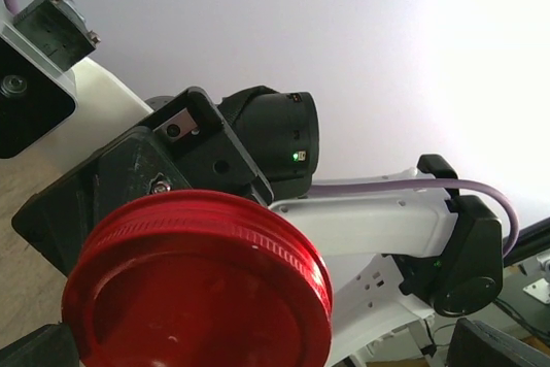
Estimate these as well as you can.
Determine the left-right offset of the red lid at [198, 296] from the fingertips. left by 1.4 centimetres
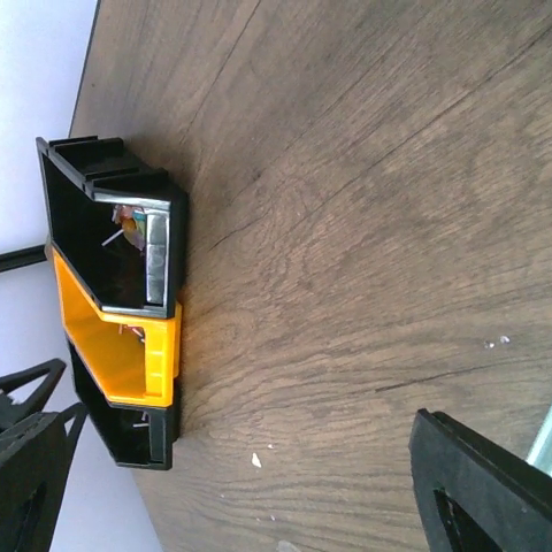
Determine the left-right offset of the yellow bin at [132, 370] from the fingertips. left by 11.6 centimetres
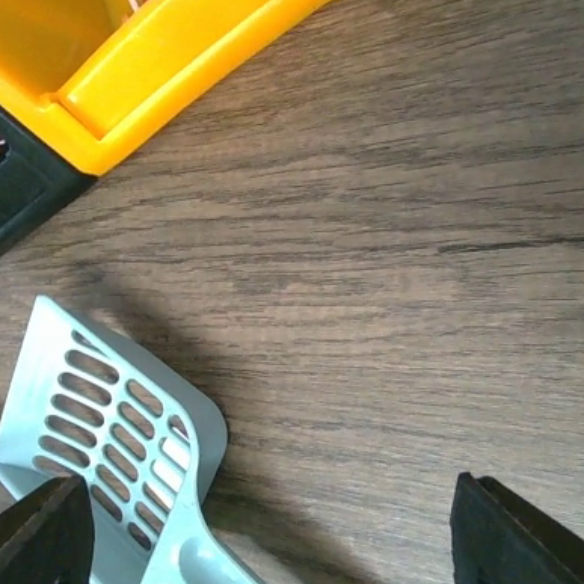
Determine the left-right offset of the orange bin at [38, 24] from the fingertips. left by 7.4 centimetres
